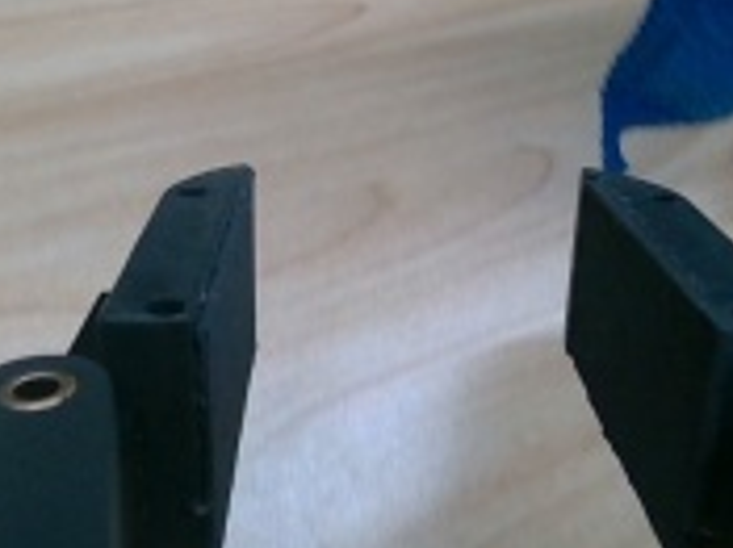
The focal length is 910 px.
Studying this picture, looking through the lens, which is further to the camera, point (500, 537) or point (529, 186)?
point (529, 186)

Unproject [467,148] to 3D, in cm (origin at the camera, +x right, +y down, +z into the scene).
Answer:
(2.3, -2.9, 21.0)

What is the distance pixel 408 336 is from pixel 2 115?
0.100 meters

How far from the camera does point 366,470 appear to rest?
15.7 centimetres

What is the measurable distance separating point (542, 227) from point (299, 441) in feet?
0.244

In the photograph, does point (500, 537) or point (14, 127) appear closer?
point (500, 537)

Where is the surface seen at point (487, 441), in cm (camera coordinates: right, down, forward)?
(2.1, 2.9, 16.5)

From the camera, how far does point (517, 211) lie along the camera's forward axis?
0.200 meters

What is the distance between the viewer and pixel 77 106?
0.198 metres

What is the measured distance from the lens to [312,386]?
0.543 ft

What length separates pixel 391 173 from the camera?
0.201 metres

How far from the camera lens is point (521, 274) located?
0.189m

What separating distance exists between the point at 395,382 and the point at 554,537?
0.037 meters

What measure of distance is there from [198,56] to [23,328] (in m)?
0.084

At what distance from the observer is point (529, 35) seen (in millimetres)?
241

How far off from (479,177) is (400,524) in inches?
3.29

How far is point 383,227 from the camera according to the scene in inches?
7.53

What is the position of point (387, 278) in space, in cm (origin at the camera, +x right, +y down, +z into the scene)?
(0.4, 0.1, 18.3)

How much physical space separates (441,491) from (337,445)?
1.9 cm

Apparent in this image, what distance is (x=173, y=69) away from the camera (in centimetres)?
21.1
